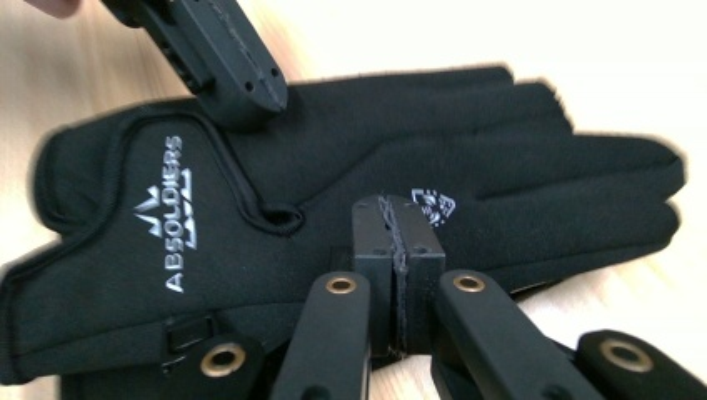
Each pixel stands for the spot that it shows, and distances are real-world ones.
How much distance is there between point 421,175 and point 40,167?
13.1cm

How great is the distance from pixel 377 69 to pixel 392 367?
139mm

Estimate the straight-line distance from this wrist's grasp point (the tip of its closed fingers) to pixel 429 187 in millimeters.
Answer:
27

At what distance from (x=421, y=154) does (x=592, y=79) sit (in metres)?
0.120

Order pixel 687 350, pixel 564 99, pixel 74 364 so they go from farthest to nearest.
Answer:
pixel 564 99 → pixel 687 350 → pixel 74 364

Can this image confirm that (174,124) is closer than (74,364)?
No

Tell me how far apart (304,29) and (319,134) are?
0.096 meters

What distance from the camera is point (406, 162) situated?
0.132 metres

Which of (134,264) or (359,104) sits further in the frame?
(359,104)

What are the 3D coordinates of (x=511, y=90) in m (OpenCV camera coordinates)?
(0.067, -0.046, 0.154)

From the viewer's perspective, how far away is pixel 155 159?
0.124 m

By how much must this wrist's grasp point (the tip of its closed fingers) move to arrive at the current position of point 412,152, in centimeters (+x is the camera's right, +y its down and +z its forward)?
(1.3, -2.4, 2.1)

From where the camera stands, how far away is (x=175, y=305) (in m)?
0.104

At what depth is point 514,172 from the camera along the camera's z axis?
136 millimetres

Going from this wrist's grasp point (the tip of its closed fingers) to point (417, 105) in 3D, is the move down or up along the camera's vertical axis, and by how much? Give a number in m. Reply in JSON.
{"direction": "up", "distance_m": 0.044}

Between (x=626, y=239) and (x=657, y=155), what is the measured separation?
45mm

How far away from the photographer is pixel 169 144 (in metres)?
0.126

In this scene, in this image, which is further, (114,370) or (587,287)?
(587,287)

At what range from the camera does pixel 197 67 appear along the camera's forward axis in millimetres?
107

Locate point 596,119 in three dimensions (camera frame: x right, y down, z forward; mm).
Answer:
(116, -38, 171)

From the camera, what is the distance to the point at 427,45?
0.195m

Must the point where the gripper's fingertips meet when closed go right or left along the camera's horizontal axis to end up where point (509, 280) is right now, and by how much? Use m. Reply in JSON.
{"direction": "right", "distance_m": 0.041}

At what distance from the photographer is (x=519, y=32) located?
20.2cm

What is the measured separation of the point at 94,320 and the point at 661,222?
0.186 meters

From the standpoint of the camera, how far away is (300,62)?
0.187 metres

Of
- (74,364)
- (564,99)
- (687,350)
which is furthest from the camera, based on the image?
(564,99)

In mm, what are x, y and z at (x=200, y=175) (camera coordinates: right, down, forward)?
(-51, -8, 122)
